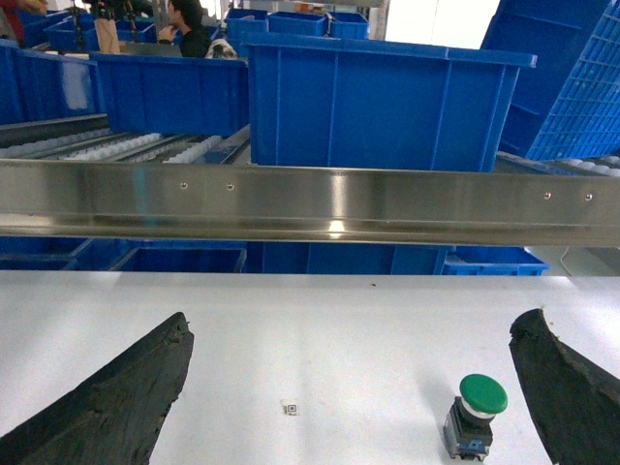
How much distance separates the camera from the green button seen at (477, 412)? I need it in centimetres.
31.2
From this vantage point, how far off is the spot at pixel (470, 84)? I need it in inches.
18.0
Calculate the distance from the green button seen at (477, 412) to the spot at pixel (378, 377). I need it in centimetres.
12.6
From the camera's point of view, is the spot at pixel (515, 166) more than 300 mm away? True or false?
True
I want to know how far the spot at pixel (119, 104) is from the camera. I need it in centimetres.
91.2
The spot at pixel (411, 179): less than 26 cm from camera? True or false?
False
